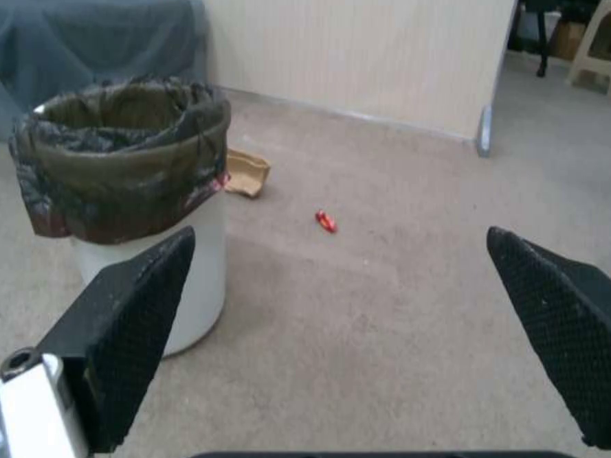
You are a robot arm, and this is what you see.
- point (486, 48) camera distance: 1232 millimetres
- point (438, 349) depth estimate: 549 millimetres
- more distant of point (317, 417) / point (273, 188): point (273, 188)
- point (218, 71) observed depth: 1610 millimetres
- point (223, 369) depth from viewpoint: 495 millimetres
